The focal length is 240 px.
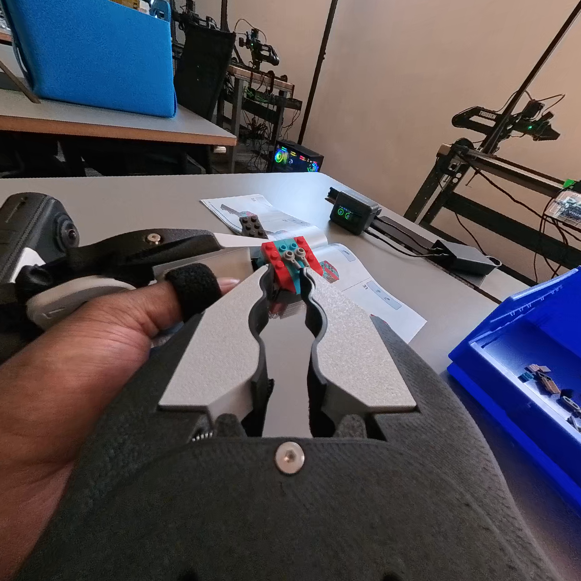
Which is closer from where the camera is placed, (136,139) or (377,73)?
(136,139)

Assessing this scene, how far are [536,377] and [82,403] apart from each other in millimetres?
437

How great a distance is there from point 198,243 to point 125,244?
0.04m

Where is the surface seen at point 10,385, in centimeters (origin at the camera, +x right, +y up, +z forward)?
(-9.5, -3.2, 8.3)

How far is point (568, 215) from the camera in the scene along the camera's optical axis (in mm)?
979

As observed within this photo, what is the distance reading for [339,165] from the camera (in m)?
2.86

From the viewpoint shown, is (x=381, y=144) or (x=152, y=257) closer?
(x=152, y=257)

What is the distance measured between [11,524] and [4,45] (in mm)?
2111

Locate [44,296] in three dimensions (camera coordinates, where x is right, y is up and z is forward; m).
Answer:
(-0.113, -0.003, 0.112)

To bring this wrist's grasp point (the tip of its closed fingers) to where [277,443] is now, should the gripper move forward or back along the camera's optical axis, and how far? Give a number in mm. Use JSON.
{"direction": "back", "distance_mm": 100}

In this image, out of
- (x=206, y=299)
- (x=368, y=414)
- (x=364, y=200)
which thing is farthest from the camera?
(x=364, y=200)

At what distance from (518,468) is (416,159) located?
2.74 m

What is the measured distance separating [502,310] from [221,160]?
335.7 cm

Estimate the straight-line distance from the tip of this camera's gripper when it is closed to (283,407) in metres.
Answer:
0.12

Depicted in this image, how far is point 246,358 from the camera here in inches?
3.02

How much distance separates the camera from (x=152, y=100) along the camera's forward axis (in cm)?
87.6

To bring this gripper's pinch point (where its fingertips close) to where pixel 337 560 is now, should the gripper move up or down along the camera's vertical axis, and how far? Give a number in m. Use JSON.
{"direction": "down", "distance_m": 0.058}

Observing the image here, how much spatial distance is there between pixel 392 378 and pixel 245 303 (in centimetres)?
6.0

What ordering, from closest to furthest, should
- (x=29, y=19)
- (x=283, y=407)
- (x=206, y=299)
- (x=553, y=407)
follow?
(x=206, y=299) < (x=283, y=407) < (x=553, y=407) < (x=29, y=19)

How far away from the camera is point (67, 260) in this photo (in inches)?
4.55

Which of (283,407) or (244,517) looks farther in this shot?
(283,407)

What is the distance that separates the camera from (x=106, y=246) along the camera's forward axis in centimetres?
12.3

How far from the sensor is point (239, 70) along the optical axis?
209.4 cm

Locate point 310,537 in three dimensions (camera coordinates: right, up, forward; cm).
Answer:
(0.3, -4.1, 4.1)

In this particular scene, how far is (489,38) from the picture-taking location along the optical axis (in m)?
1.78

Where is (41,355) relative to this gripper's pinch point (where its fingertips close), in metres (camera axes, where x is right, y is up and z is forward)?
(-0.090, -0.039, -0.063)

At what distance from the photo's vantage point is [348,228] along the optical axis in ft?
1.58
